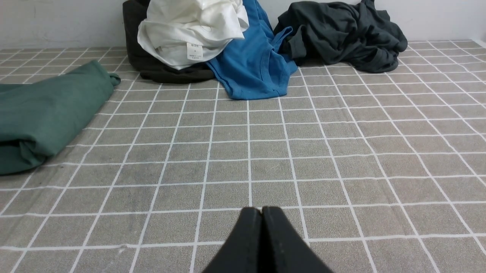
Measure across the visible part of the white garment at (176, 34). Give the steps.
True size ≈ 18.9 cm
Endpoints: (138, 34), (243, 34)
Apparent size = 243 - 138 = 105 px
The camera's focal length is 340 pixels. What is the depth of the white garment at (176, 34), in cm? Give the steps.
Depth = focal length * true size / apparent size = 340 * 18.9 / 105 = 61.2 cm
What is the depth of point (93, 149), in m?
0.440
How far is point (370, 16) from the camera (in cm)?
69.0
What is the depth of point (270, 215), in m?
0.106
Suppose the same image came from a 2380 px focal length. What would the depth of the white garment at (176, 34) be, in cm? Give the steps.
Depth = focal length * true size / apparent size = 2380 * 18.9 / 105 = 428.4 cm
